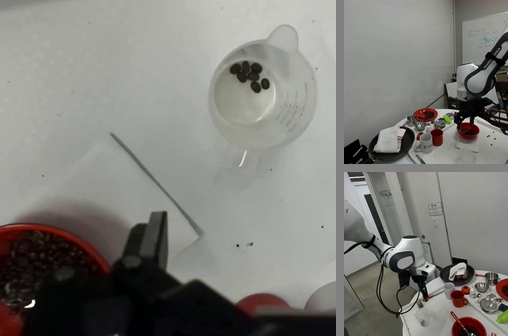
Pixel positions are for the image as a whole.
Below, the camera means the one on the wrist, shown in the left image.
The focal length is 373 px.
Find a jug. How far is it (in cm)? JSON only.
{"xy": [295, 114], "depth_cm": 35.3}
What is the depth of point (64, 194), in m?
0.376
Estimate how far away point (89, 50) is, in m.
0.339
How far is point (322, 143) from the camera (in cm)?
37.5
